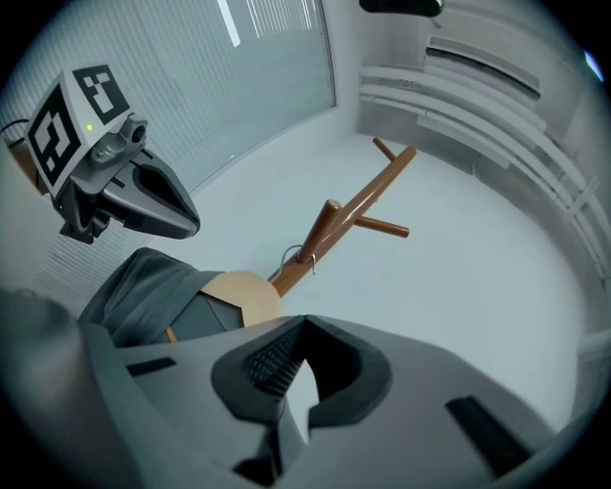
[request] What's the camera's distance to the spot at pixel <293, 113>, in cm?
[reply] It's roughly 72.4 cm from the lens.
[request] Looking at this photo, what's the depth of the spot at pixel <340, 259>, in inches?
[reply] Somewhere near 22.3 in.
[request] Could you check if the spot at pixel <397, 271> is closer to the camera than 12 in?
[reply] No.
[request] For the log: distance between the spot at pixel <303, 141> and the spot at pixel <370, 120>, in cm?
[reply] It's about 77.6 cm.
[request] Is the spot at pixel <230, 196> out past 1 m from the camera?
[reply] No.
